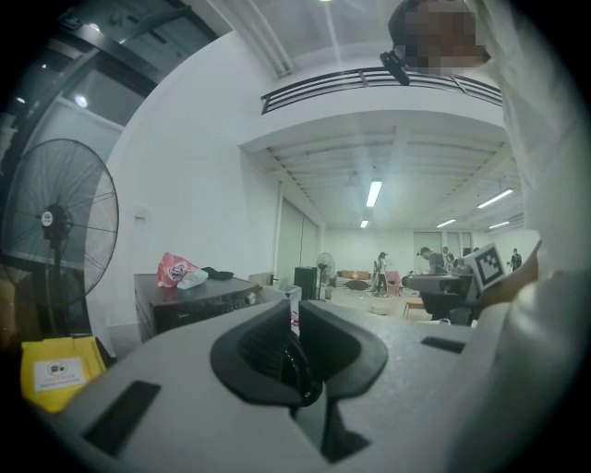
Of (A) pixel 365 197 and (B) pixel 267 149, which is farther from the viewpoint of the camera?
(A) pixel 365 197

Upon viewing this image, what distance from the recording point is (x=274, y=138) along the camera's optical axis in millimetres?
1503

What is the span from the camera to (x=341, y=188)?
10.736 feet

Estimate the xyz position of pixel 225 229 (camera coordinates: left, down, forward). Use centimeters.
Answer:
(83.2, -5.4, 153.9)

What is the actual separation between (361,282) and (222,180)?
621.2 cm

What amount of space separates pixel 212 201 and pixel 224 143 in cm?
75.9

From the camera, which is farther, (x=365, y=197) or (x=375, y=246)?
(x=375, y=246)

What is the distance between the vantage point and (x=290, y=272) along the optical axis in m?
3.682

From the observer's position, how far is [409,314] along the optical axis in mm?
2743

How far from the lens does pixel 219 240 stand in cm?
145.1

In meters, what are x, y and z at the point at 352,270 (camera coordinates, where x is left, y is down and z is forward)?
(-2.625, 1.698, 6.159)

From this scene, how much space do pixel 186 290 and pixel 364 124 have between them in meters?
1.970

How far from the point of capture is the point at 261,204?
7.198 ft

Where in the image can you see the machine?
(189, 304)

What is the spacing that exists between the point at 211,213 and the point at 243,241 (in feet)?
1.948

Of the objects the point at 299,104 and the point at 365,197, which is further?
the point at 365,197

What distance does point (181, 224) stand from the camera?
1.049 m

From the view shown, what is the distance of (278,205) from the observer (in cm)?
265.4
